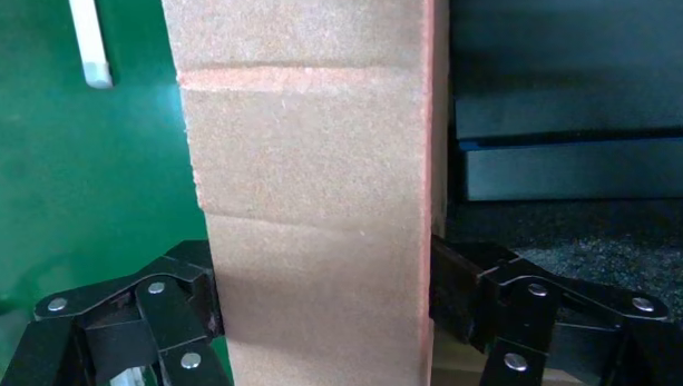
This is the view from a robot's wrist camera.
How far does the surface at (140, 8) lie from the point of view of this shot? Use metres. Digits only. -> 1.102
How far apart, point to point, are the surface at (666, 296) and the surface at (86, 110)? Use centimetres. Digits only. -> 133.0
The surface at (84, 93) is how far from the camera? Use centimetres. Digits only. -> 123.4
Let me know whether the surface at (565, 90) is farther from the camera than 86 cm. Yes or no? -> no
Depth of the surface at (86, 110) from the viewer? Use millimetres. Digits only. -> 1254
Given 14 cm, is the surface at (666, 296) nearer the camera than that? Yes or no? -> no
